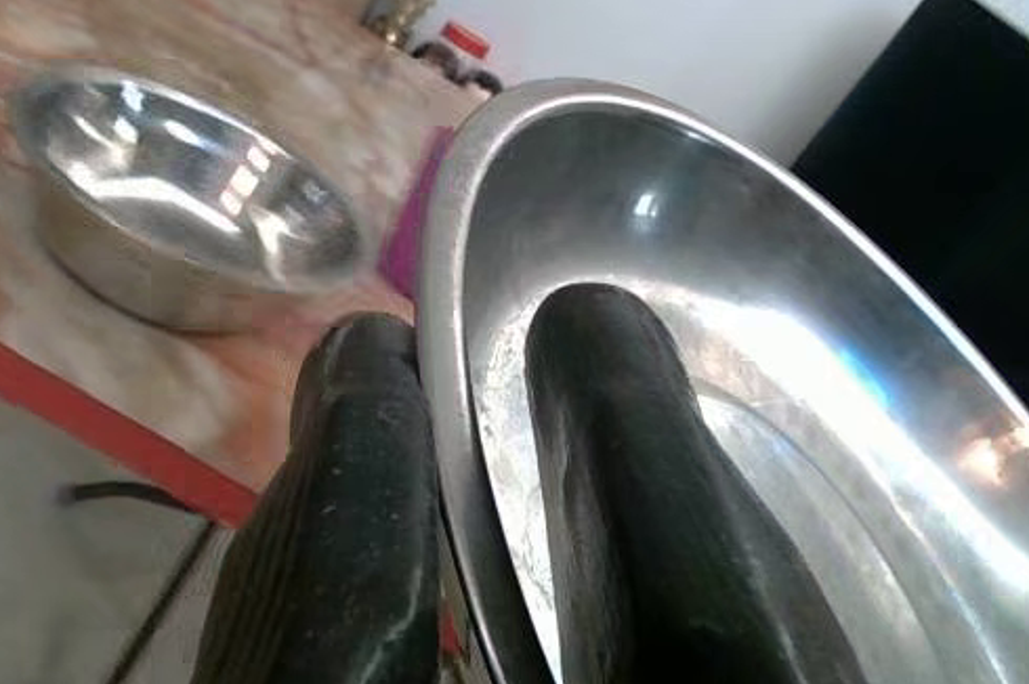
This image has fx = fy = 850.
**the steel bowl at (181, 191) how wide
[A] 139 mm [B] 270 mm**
A

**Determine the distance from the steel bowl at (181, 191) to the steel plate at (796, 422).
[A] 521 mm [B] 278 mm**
B

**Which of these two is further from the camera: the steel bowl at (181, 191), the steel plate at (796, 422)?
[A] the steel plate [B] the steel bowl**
B

